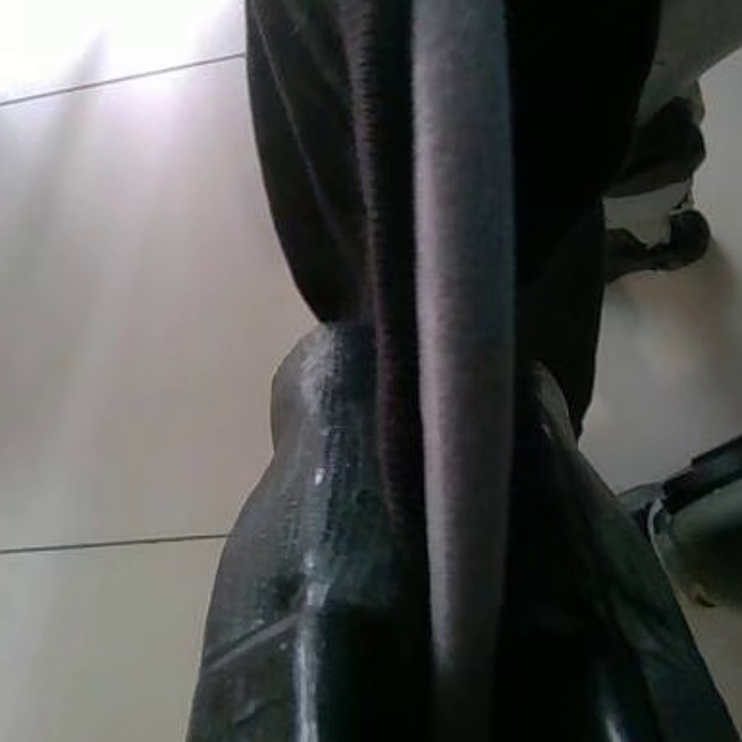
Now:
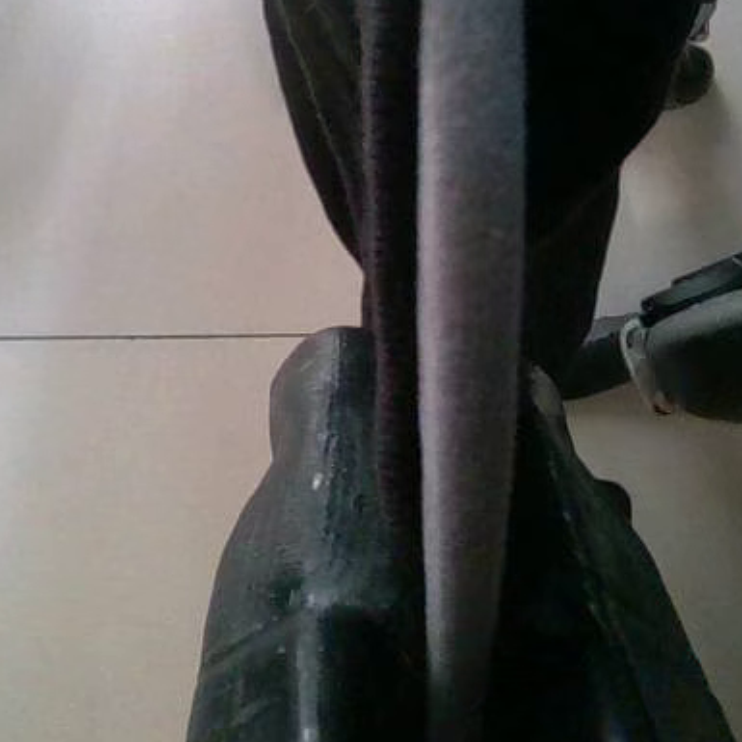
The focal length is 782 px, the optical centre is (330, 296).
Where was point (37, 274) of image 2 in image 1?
[59, 481]
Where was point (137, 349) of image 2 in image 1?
[159, 553]
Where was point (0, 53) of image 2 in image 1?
[25, 269]
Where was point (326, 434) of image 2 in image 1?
on the gripper
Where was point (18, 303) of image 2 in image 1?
[41, 512]
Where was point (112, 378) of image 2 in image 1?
[135, 585]
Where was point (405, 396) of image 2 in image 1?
on the gripper
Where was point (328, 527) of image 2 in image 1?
on the gripper
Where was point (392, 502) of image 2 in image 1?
on the gripper
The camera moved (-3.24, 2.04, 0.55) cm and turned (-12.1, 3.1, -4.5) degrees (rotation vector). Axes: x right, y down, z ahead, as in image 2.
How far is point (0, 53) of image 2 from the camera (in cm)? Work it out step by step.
Same point in image 1: (25, 269)
Lens distortion: small
With the camera's turn undone = (25, 269) rotated by (12.1, -3.1, 4.5) degrees = (-26, 70)
Parallax in x = -26 - 0 = -26 px
Pixels from centre = -26 - 330 = -356 px
Depth = (focal length * move right - pixels from centre * move ahead) / parallax = (782 * (-3.24) - (-356) * 0.55) / (-26) = (-2533.68 - (-195.8)) / (-26) = -2337.88 / (-26) = 89.9 cm
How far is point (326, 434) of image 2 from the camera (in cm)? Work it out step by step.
Same point in image 1: it moves with the camera, so can't triangulate
Depth by eye ≈ 6.9 cm
